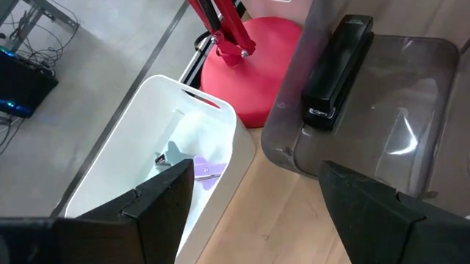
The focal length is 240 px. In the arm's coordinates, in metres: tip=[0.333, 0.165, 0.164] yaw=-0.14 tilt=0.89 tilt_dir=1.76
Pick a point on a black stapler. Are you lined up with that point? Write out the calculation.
Black stapler: pixel (325, 91)
Going straight down, the gripper lands at: (305, 219)
Offset right in the picture ≈ 0.040 m
Offset up in the picture ≈ 0.098 m
Picture right, in the arm's axes = (cos(yaw), sin(yaw)) = (cos(-0.14), sin(-0.14)) = (0.990, -0.140)
Picture up, in the arm's axes = (-sin(yaw), cos(yaw)) = (0.140, 0.990)
Move = offset right * picture right + offset up * picture up = 0.040 * (0.990, -0.140) + 0.098 * (0.140, 0.990) = (0.053, 0.091) m
Target = tip + move = (0.333, 0.165) + (0.053, 0.091) = (0.386, 0.256) m
Length of the move = sqrt(0.053^2 + 0.091^2) = 0.105 m
Lined up (within 0.02 m)? 0.105 >= 0.02, so no
